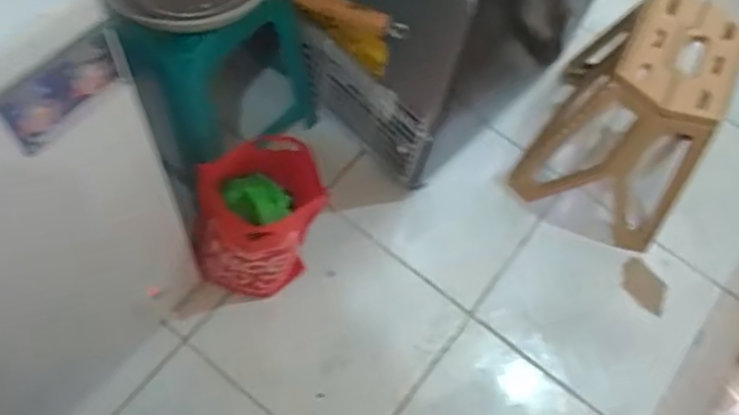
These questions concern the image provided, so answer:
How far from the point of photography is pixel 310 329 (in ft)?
4.27

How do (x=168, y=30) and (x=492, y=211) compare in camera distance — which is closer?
(x=168, y=30)

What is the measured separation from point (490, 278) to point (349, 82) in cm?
49.2

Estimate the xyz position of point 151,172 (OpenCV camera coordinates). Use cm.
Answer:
(-28.9, -4.6, 88.3)

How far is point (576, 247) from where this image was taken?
56.20 inches

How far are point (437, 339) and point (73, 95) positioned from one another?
86.3 centimetres

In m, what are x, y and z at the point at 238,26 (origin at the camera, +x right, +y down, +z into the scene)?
(-0.205, -0.283, 1.045)

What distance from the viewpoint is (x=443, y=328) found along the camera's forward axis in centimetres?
132.4

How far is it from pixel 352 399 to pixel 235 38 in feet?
2.26

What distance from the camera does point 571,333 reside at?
135.1 cm

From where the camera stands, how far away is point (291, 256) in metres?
1.23

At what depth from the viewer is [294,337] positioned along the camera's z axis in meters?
1.29

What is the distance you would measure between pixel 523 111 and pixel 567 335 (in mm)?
499

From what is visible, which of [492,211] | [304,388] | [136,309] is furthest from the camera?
[492,211]

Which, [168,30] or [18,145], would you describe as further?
[168,30]

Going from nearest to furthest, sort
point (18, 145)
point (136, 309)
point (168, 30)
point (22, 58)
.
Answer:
point (22, 58) < point (18, 145) < point (168, 30) < point (136, 309)

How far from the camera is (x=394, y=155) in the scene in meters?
1.33

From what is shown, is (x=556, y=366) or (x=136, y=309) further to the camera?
(x=556, y=366)

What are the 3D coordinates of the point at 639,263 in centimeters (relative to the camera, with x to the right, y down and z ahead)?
(56.7, 11.9, 140.7)

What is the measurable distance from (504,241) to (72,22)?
1010mm

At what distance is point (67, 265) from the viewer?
918 millimetres

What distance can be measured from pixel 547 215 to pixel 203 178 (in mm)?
742

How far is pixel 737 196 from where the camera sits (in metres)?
1.46
